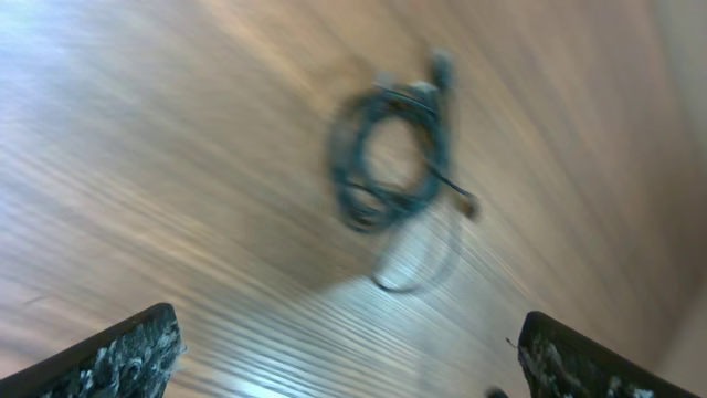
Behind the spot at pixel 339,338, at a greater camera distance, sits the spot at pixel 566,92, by 75 mm.
